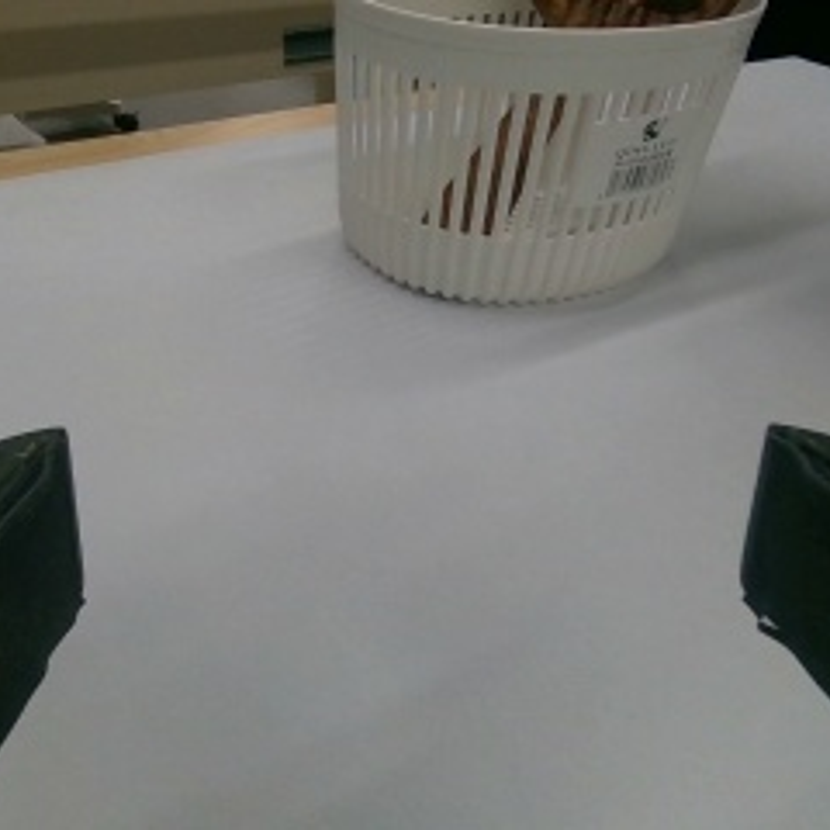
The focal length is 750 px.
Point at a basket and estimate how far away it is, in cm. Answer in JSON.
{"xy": [537, 157], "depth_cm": 25.0}
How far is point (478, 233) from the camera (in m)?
0.27
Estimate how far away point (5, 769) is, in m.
0.15
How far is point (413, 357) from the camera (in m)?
0.27
